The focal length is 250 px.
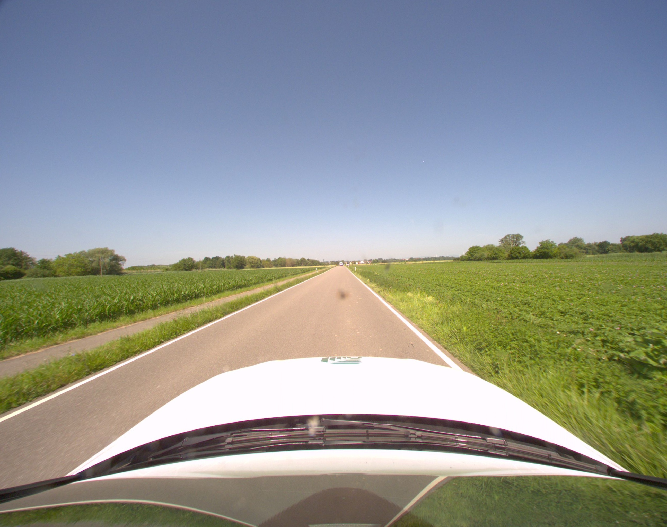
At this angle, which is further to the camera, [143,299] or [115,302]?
[143,299]

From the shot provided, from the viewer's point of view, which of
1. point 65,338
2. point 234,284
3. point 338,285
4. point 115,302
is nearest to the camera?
point 65,338

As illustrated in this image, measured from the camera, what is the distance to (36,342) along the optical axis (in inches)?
272

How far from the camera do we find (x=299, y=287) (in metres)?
18.8

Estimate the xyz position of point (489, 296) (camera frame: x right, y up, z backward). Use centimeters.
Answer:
(618, -138, -1018)

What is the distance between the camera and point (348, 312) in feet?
26.2

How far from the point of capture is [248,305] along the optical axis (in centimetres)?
1088

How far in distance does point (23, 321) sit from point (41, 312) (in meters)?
2.58

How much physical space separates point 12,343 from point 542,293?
60.0ft

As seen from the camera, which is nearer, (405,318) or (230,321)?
(405,318)

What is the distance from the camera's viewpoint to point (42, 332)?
780cm

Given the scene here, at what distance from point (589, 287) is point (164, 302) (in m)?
21.4

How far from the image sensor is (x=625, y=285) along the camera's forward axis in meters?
12.9

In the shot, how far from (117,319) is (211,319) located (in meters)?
5.72

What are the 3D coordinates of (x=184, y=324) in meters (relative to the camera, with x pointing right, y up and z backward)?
(-4.18, -1.68, -6.80)

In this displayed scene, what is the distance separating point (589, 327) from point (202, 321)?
30.3ft

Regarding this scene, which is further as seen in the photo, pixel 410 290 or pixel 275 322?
pixel 410 290

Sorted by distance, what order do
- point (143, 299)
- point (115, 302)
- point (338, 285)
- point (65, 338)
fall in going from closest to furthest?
point (65, 338) < point (115, 302) < point (143, 299) < point (338, 285)

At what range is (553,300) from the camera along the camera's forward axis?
863cm

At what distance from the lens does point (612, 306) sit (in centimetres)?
743

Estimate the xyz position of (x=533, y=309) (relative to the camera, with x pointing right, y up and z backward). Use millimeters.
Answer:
(5602, -1344, -7154)

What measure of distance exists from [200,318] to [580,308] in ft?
34.7

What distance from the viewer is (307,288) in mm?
16859
